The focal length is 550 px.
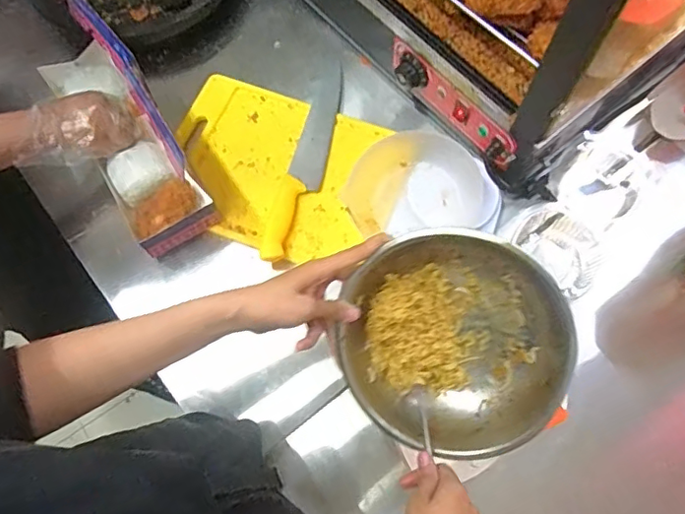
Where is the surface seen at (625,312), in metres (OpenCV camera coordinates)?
(0.432, 0.085, 0.843)

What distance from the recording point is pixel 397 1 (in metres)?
0.781

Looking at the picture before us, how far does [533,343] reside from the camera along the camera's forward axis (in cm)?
55.7

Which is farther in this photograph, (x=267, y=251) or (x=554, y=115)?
(x=267, y=251)

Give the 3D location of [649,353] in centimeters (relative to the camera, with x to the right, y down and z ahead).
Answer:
(44.8, 14.0, 80.6)

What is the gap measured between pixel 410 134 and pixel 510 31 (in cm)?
17.9

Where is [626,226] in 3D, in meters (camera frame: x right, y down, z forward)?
(0.497, -0.053, 0.966)

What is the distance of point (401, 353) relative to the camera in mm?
579

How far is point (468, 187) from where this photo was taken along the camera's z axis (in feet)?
2.448

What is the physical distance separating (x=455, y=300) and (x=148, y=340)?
30.6 centimetres

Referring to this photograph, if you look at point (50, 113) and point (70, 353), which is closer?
point (70, 353)

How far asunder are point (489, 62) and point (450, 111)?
9.0 centimetres

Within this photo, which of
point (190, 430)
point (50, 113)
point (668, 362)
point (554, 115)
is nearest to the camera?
point (190, 430)

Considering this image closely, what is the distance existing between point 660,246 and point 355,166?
57.8cm

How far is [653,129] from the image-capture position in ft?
2.697

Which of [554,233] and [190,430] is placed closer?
[190,430]

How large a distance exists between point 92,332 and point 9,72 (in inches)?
30.79

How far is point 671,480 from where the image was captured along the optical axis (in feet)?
2.411

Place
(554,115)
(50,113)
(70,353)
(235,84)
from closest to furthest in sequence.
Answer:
(70,353) → (554,115) → (50,113) → (235,84)

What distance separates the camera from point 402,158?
0.775 meters

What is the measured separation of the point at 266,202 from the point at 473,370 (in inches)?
14.86

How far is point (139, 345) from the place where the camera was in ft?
1.603

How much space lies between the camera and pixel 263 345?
91.8 centimetres
